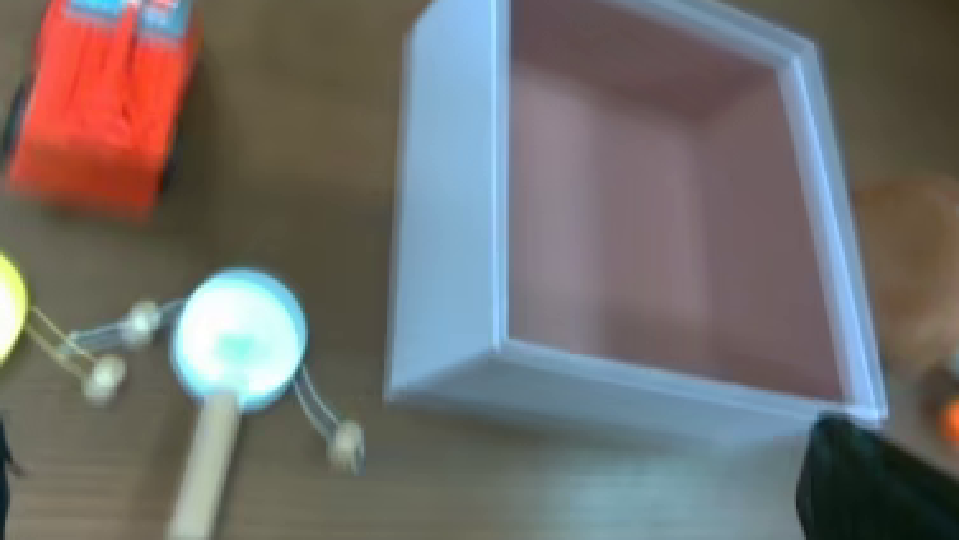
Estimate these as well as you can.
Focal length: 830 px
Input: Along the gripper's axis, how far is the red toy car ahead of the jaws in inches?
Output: 6.7 in
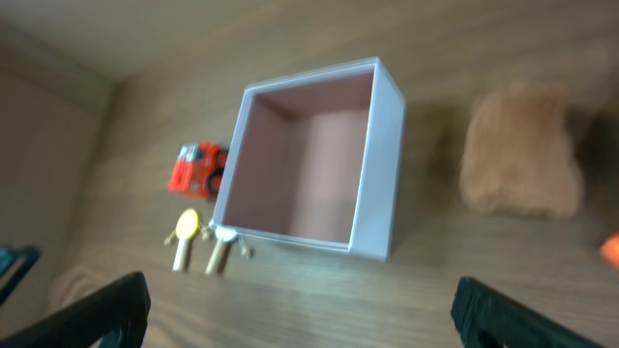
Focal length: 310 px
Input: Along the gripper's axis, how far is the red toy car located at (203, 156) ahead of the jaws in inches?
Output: 15.6 in
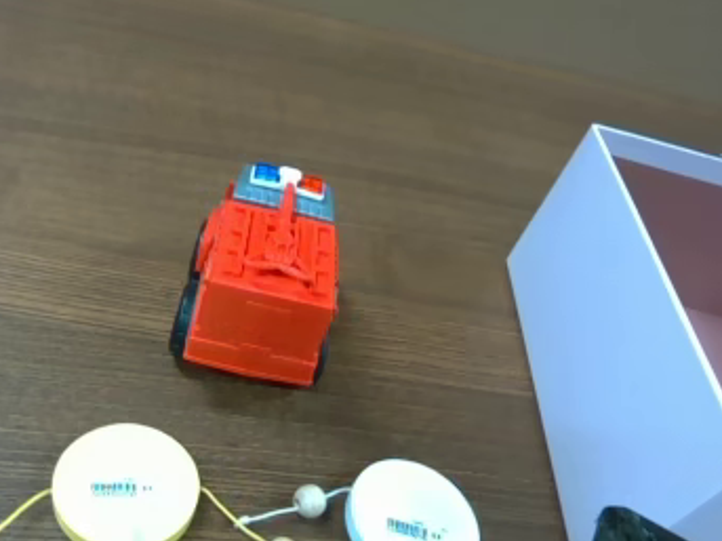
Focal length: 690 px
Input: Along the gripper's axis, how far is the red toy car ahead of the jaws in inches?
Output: 5.5 in
